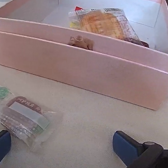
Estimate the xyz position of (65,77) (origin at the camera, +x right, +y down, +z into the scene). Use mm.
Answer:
(-19, -7, 193)

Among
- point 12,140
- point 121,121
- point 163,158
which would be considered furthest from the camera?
point 121,121

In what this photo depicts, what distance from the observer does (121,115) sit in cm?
17.7

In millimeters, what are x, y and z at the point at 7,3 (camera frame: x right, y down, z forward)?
(-89, -99, 197)

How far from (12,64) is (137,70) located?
139 millimetres

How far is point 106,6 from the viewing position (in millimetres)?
317

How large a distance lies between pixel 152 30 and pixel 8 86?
0.25 m

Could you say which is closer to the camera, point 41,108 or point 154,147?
point 154,147

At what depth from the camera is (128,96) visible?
0.602 ft

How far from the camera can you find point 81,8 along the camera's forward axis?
12.40 inches

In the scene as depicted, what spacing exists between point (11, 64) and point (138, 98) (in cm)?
14.6

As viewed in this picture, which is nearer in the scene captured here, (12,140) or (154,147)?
(154,147)

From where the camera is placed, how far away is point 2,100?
0.17 metres

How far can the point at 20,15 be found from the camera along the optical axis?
0.761ft

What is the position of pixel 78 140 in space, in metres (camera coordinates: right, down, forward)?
(-0.004, 0.048, 0.155)

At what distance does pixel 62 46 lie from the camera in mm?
167

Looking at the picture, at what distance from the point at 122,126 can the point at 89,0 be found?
0.24m

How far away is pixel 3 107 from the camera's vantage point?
0.558ft

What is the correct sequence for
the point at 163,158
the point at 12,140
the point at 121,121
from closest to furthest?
the point at 163,158, the point at 12,140, the point at 121,121

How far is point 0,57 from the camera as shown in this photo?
20.4 centimetres

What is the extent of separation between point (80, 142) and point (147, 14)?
255 mm

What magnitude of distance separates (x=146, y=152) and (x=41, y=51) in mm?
137

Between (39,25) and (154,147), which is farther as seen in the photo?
(39,25)
